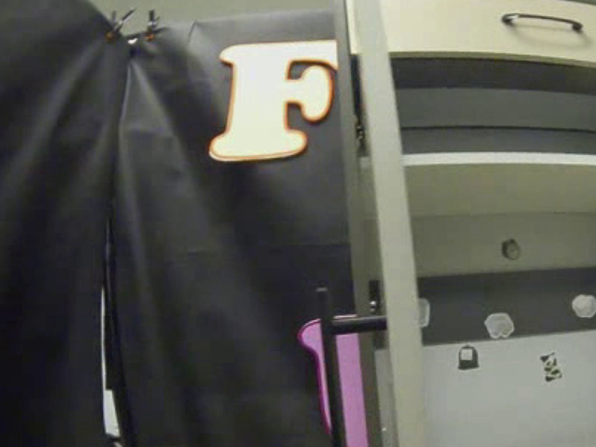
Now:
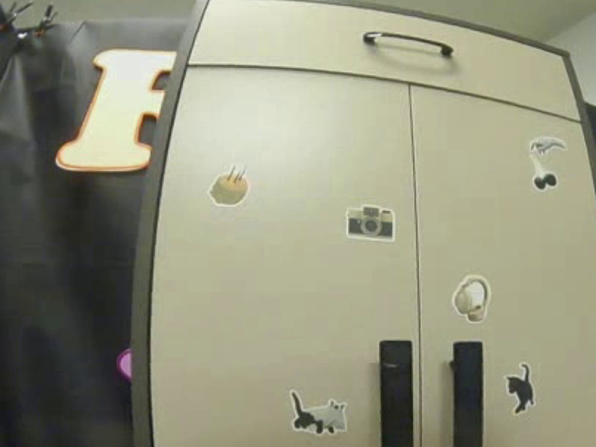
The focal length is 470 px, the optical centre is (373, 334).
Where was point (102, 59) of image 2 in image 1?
[228, 55]
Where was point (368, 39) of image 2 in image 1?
[506, 20]
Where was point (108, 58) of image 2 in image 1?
[234, 53]
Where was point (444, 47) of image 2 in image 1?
[574, 23]
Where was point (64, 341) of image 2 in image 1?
[243, 322]
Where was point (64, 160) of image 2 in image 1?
[217, 152]
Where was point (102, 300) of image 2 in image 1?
[278, 280]
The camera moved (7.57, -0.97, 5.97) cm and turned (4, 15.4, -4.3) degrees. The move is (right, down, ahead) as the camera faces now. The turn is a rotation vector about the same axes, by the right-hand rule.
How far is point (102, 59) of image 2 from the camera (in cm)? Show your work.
Same point in image 1: (228, 55)
Lens distortion: too large to triangulate
Depth by eye ≈ 65.8 cm
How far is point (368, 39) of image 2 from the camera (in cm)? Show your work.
Same point in image 1: (506, 20)
Lens distortion: too large to triangulate
Depth by eye ≈ 46.1 cm
